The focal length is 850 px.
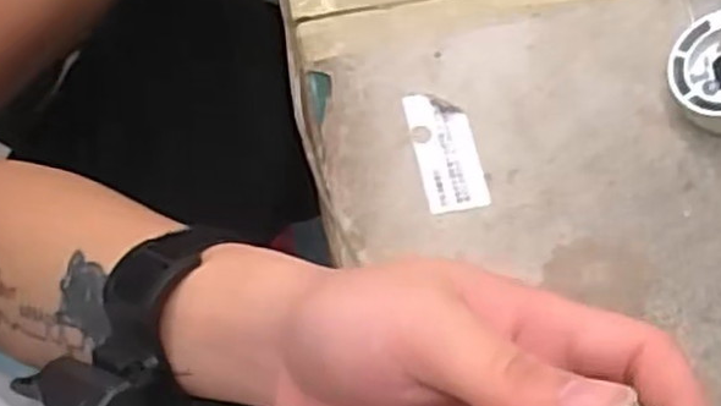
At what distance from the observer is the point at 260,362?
0.915 ft

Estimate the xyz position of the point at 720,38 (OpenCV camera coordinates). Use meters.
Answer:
(0.173, -0.079, 0.414)

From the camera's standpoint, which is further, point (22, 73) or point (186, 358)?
point (22, 73)

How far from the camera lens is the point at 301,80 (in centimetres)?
46.0

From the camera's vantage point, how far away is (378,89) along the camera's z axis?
0.445 meters

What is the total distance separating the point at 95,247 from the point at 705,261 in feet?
0.897

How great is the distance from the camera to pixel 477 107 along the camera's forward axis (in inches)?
17.43

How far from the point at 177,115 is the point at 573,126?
0.387 meters

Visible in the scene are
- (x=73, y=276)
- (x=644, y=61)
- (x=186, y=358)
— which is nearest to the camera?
(x=186, y=358)

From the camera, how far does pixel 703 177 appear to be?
16.19 inches

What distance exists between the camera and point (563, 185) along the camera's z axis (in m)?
0.421

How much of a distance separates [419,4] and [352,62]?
0.054 meters

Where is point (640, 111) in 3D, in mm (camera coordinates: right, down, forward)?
(142, -46, 433)

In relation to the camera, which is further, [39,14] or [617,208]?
[39,14]

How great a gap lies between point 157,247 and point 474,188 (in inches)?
6.47

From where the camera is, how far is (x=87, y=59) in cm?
70.0

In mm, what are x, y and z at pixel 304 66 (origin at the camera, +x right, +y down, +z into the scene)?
(-29, -72, 460)

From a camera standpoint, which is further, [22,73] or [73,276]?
[22,73]

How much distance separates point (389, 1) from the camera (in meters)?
0.476

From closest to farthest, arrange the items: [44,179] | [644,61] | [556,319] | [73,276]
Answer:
1. [556,319]
2. [73,276]
3. [44,179]
4. [644,61]

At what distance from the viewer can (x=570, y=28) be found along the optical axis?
0.463 meters

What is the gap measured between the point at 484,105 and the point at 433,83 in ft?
0.097

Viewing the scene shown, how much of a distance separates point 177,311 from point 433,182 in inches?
6.31
